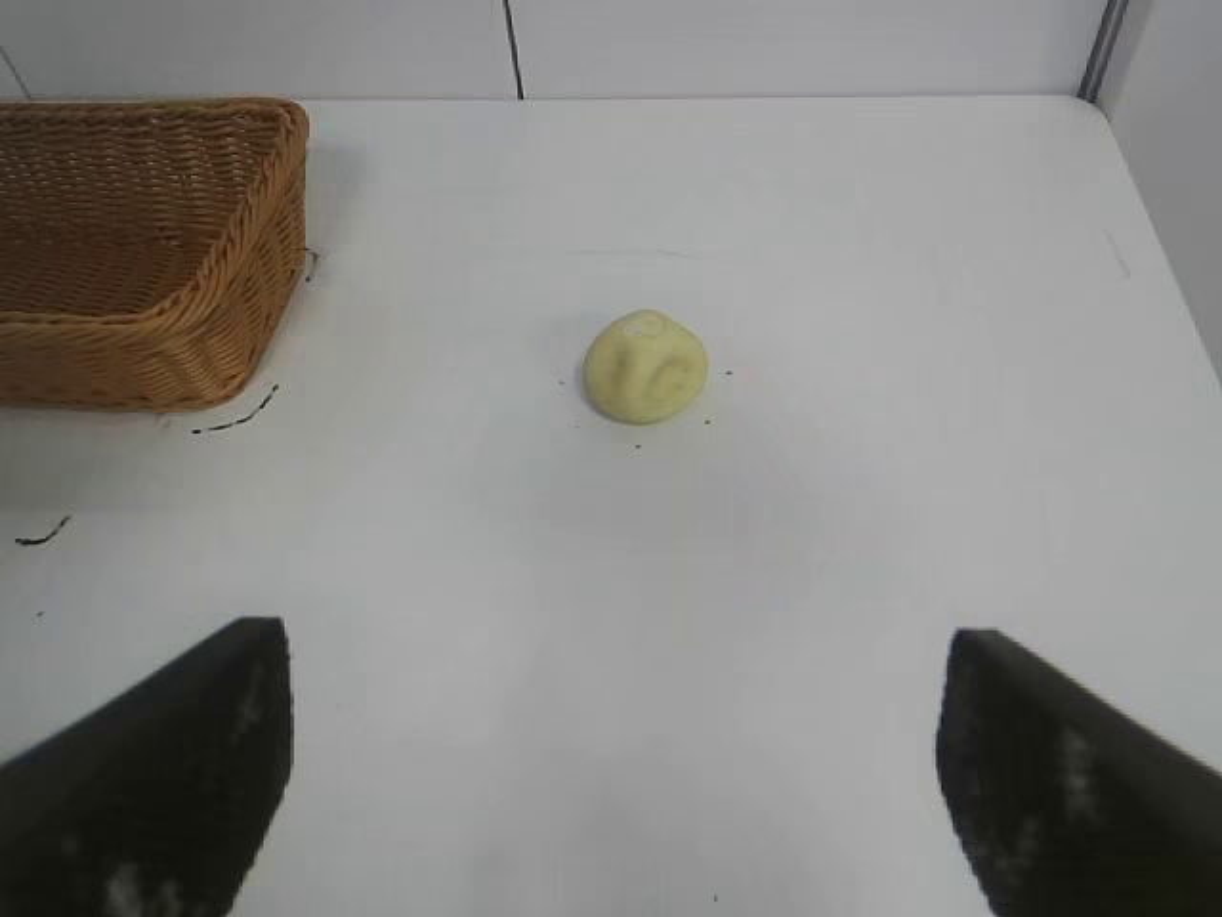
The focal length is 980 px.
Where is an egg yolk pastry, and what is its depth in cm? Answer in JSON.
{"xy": [648, 369], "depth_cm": 47.0}
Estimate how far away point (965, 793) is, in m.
0.114
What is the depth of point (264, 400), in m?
0.510
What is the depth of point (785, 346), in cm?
52.4
